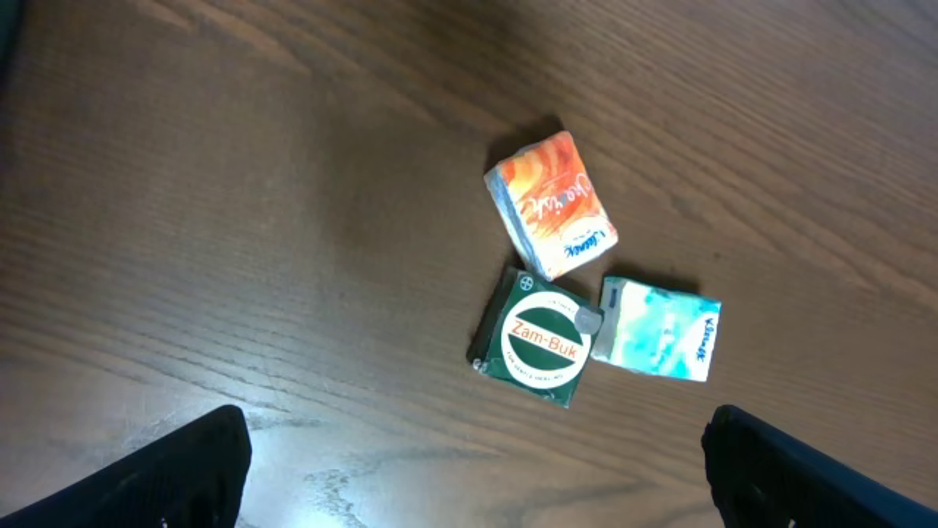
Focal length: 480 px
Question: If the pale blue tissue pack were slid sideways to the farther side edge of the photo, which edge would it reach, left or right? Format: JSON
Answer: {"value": "left"}

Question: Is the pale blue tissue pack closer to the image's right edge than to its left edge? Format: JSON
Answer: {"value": "yes"}

